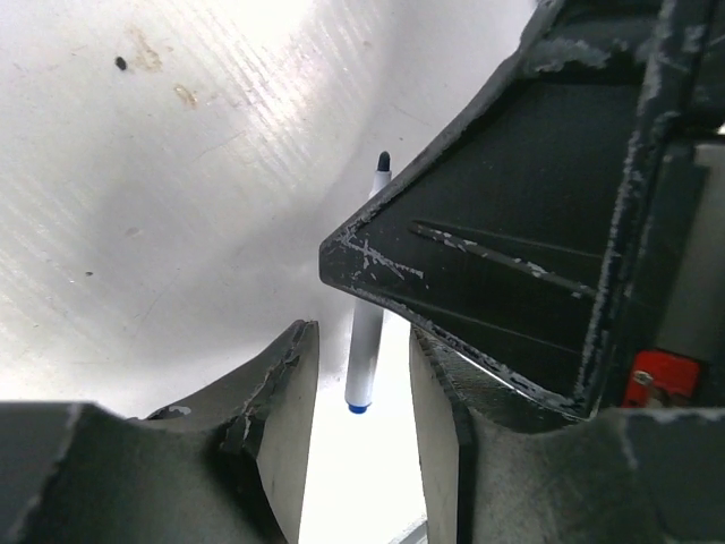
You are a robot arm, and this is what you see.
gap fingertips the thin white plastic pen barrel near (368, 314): 0.006 m
